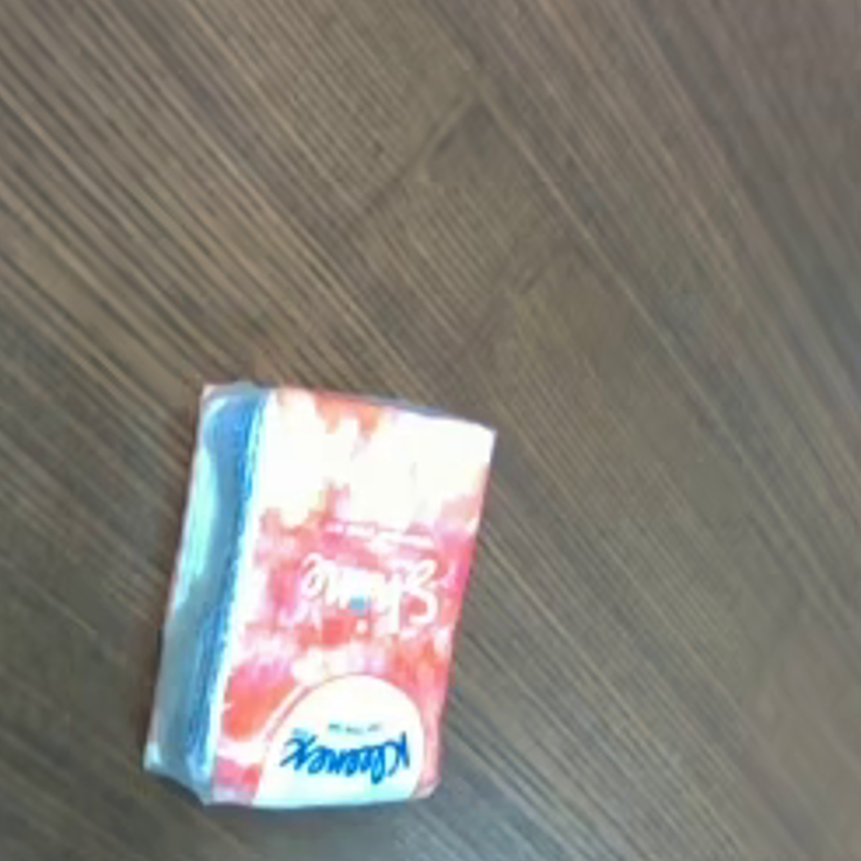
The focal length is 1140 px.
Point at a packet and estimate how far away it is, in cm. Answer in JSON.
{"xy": [337, 488], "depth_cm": 19.9}
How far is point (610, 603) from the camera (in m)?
0.28
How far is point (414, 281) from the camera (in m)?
0.23
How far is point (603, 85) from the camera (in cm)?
25.0
